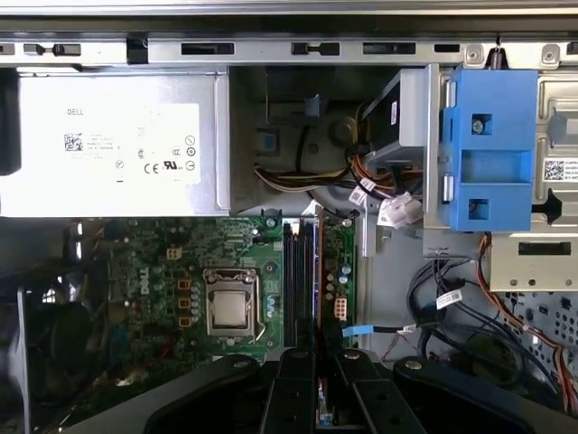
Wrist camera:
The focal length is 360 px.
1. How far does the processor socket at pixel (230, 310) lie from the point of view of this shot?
The camera is 0.341 m from the processor socket at pixel (230, 310).
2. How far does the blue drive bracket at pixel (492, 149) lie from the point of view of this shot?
The camera is 0.180 m from the blue drive bracket at pixel (492, 149).
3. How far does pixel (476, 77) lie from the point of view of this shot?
The camera is 0.178 m from pixel (476, 77).
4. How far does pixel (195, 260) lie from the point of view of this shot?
The camera is 0.343 m from pixel (195, 260).
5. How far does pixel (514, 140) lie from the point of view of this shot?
The camera is 0.180 m from pixel (514, 140).
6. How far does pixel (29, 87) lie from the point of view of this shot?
The camera is 0.191 m from pixel (29, 87).
